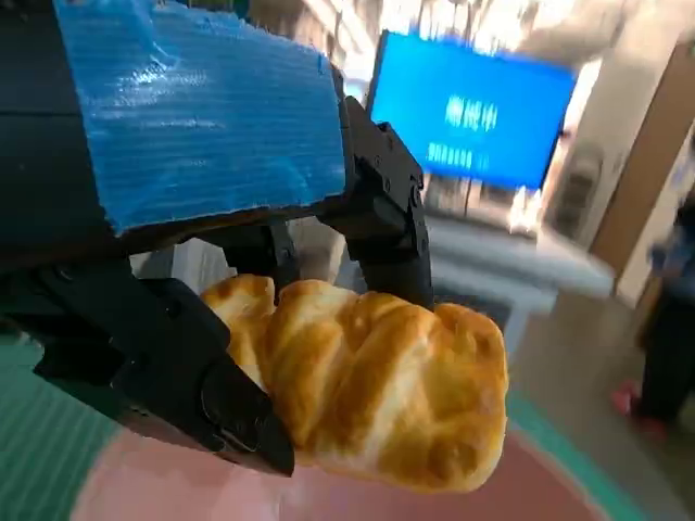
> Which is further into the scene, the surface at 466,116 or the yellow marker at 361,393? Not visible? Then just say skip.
skip
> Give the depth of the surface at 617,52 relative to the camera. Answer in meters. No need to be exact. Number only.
3.8
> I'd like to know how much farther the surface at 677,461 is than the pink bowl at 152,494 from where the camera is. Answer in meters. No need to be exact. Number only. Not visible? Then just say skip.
1.7
